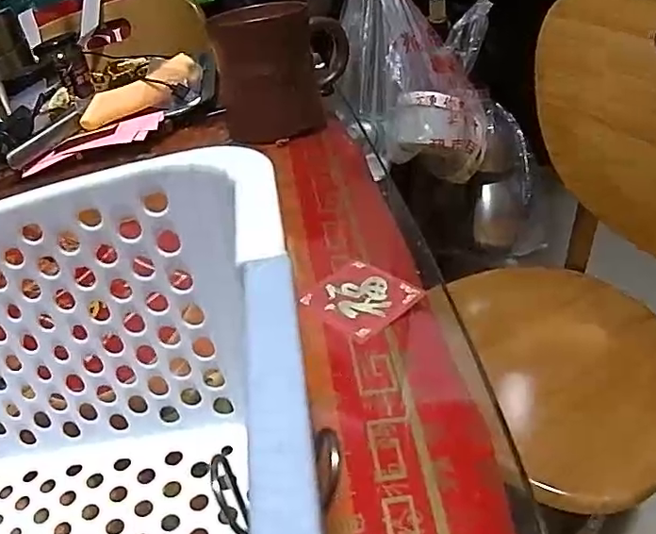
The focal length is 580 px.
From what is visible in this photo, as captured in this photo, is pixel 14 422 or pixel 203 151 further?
pixel 14 422

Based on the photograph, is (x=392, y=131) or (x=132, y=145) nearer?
(x=132, y=145)

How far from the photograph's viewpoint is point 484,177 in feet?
2.87

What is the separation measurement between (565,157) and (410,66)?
25.3 centimetres

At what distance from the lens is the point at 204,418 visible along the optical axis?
23.0 centimetres

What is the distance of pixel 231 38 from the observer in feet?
1.50

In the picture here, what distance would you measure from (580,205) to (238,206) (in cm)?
83.4

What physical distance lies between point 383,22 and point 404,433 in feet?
2.08

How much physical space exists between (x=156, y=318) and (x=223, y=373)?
34mm

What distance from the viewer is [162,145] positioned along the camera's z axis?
0.53 metres

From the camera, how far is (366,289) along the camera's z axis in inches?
12.55

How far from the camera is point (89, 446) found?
22.9 centimetres

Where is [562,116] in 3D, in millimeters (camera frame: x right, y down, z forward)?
(327, -227, 761)

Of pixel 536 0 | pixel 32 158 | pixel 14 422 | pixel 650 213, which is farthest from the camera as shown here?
pixel 536 0

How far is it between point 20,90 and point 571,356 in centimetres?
77.5

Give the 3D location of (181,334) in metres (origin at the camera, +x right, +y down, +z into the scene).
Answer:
(-0.054, 0.024, 0.210)

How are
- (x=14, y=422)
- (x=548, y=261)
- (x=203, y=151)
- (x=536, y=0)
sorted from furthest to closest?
(x=548, y=261), (x=536, y=0), (x=14, y=422), (x=203, y=151)

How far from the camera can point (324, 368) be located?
0.27 m

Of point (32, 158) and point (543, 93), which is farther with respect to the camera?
point (543, 93)

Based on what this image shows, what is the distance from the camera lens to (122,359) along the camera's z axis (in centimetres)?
21.4

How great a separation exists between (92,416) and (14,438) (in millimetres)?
43

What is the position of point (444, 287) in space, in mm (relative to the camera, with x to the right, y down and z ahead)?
(64, 10, 316)

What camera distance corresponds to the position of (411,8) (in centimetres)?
71.9
